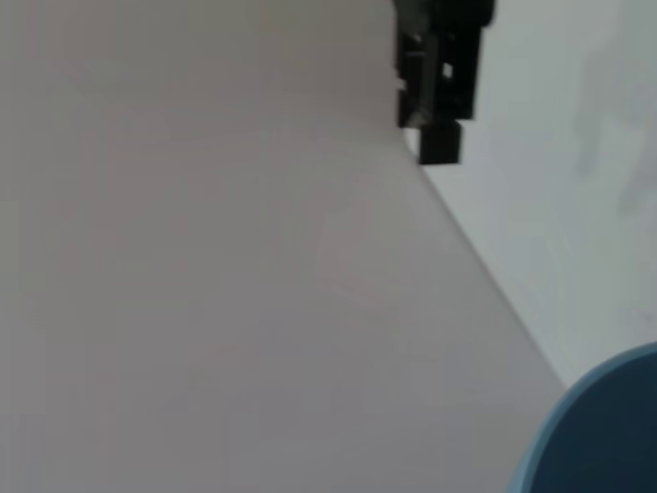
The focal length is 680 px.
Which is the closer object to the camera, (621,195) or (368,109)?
(621,195)

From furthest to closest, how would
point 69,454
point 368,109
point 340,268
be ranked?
point 368,109
point 340,268
point 69,454

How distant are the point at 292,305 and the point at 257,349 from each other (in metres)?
0.050

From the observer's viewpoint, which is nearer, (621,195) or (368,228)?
(621,195)

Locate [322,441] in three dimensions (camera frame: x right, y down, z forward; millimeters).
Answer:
(-3, 121, 419)

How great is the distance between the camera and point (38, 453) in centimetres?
37.6

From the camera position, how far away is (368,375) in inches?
18.23

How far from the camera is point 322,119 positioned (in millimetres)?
674

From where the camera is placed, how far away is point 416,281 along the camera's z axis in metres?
0.543

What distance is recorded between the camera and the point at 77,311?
0.447 metres

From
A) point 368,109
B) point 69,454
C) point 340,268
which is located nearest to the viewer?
point 69,454

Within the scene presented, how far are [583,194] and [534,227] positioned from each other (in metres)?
0.056

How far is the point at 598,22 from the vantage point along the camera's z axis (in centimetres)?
42.2

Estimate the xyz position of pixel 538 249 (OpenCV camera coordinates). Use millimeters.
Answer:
(153, 2, 496)

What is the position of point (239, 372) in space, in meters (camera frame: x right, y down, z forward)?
(-0.058, 0.083, 0.441)

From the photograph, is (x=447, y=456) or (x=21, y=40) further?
(x=21, y=40)

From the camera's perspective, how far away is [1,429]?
382 mm

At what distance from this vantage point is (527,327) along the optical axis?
51.7 cm

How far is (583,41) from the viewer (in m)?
0.435

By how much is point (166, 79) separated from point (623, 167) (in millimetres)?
434

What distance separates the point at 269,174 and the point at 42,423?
0.286 m

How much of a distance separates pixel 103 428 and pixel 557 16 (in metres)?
0.387

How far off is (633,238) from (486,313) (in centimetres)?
14.4
